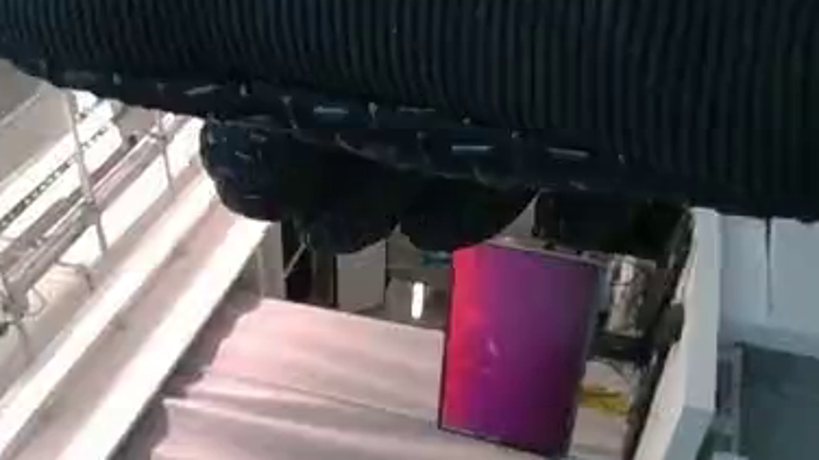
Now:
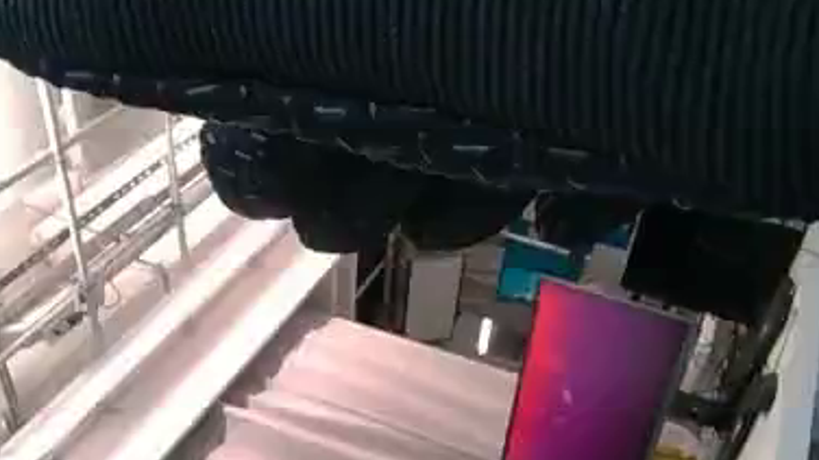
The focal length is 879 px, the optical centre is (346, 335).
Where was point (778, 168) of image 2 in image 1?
on the gripper
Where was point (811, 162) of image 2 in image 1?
on the gripper
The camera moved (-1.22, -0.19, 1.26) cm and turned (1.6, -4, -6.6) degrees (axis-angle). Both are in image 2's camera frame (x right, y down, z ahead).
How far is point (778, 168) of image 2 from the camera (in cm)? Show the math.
In image 1: it moves with the camera, so can't triangulate
Estimated depth ≈ 6.0 cm
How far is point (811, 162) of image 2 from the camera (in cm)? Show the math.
In image 1: it moves with the camera, so can't triangulate
Estimated depth ≈ 5.9 cm
